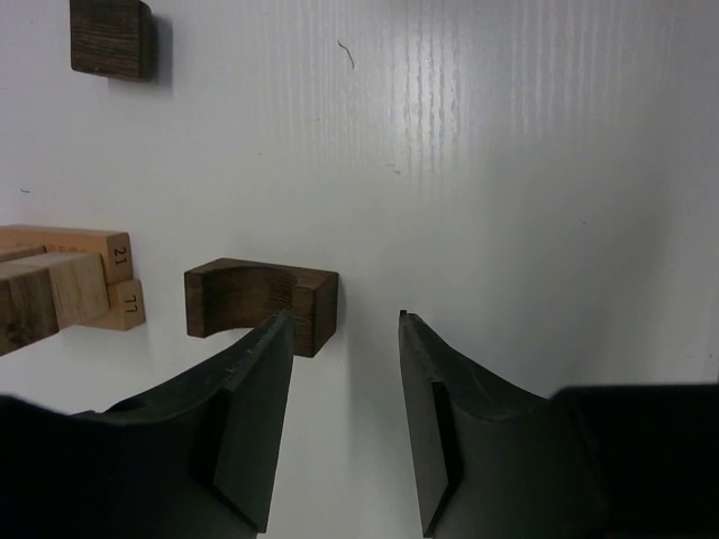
If the notched dark block at (261,301) is tapped gently on its left side as the camera sees it, so it shifts a bit, are the tower and the notched dark block at (261,301) further apart or closer together afterwards?
Options: closer together | further apart
further apart
Scanning this photo from top to bottom, which of the tower or the plain dark block at (110,37) do you reach last?
Options: the plain dark block | the tower
the tower
From the camera's viewpoint, would 'go right of the notched dark block at (261,301)' be a good hint for finding the tower?
Options: no | yes
no
